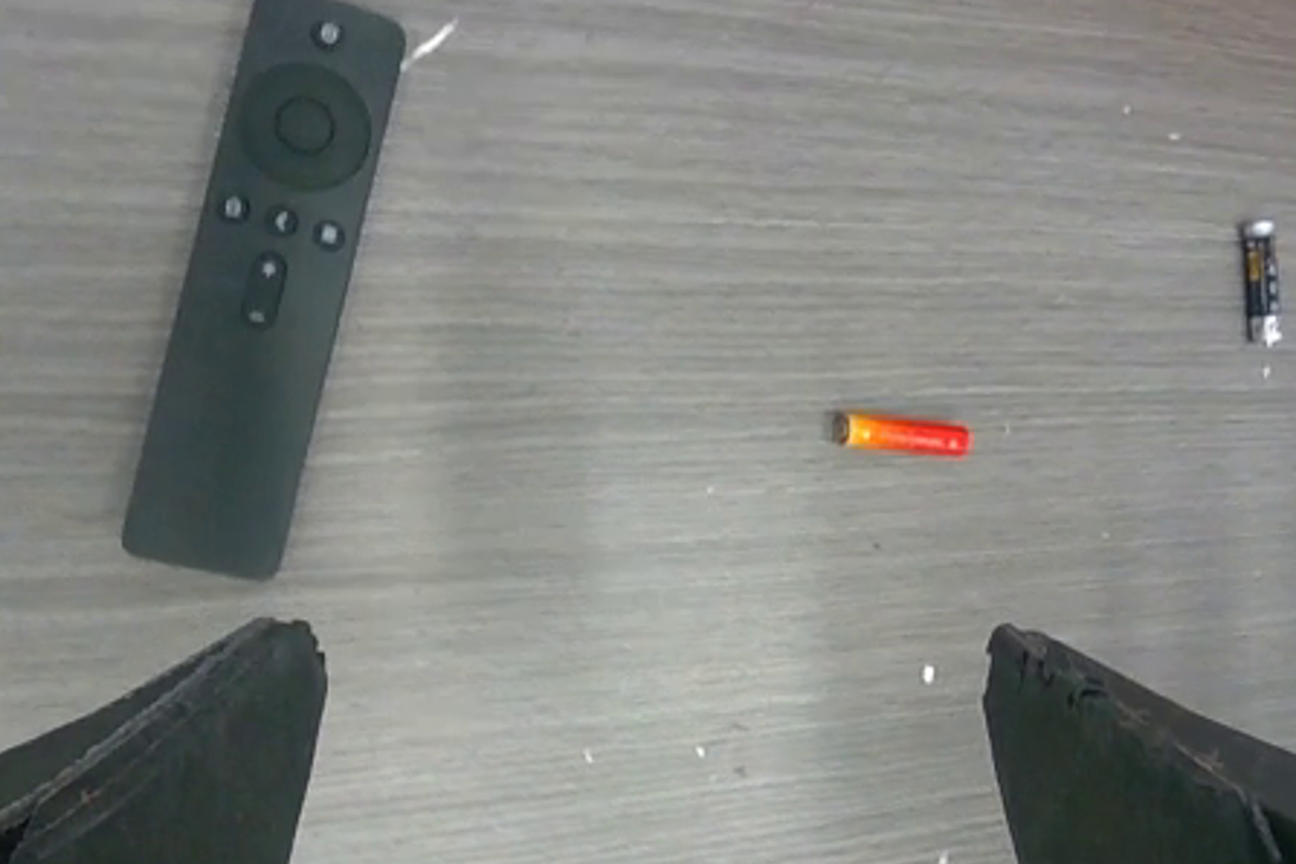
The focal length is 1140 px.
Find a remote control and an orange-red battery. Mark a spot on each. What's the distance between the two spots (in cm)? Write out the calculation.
Remote control: at (320, 62), depth ≈ 28.6 cm
Orange-red battery: at (868, 433), depth ≈ 34.4 cm
Difference across the image ≈ 17.3 cm
Depth difference = 34.4 − 28.6 = 5.8 cm
Straight-line distance = √(difference across the image² + depth difference²) = √(17.3² + 5.8²) = 18.2 cm
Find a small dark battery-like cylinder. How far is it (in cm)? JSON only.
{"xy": [1253, 236], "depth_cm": 39.5}
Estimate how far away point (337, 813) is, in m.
0.306
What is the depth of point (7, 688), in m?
0.278
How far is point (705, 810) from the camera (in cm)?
34.1
